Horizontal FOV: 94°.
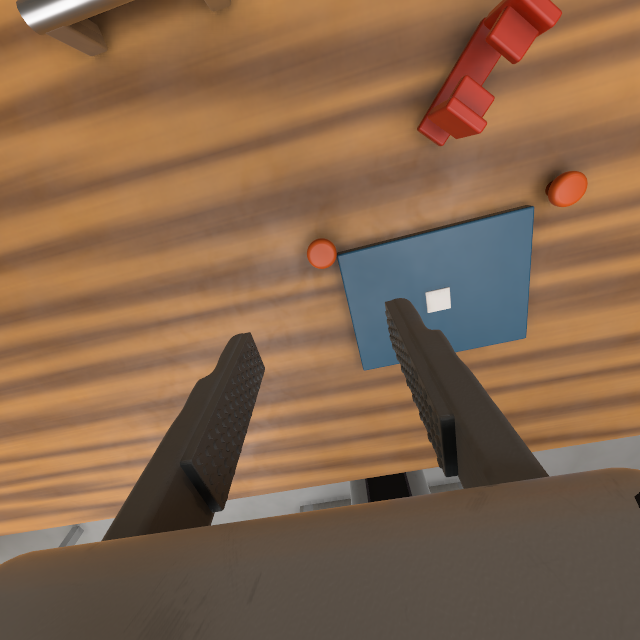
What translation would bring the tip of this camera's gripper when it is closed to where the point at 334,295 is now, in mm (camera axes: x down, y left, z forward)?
(-31, -15, 168)

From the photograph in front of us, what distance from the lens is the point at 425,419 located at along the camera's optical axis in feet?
0.291

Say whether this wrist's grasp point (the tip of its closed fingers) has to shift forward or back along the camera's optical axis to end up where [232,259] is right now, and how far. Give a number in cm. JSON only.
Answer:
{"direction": "forward", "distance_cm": 15.1}

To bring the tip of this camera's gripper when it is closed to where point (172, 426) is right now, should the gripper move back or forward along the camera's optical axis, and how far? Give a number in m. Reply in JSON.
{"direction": "back", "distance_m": 0.056}

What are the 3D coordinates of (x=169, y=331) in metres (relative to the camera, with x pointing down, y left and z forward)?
(0.013, 0.170, 0.335)

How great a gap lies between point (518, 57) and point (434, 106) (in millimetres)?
59

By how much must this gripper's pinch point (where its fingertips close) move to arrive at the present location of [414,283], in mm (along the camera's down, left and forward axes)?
(-41, -93, 148)

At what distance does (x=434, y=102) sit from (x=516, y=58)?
5.8 cm

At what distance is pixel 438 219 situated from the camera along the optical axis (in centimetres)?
27.9

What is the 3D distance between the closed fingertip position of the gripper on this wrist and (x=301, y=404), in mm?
259

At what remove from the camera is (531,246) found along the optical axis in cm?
27.7

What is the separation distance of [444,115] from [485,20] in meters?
0.066

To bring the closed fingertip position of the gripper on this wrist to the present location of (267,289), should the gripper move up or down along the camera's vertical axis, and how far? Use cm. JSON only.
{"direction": "up", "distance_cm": 3.7}

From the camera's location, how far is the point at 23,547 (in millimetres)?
1903

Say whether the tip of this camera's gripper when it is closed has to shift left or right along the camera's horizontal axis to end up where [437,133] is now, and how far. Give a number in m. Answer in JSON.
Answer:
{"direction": "right", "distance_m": 0.095}

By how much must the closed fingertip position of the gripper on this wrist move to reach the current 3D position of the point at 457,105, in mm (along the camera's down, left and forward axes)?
(-140, -86, 41)

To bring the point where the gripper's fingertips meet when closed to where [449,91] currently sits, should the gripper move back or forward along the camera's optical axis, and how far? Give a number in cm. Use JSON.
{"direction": "forward", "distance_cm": 8.3}

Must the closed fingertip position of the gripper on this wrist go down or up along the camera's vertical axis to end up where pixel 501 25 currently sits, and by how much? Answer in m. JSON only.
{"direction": "up", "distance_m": 0.181}

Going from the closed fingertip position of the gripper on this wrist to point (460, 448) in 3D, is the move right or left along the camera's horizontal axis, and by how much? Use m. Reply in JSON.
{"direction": "right", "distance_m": 0.032}

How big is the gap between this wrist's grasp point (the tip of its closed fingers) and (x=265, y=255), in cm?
17.3
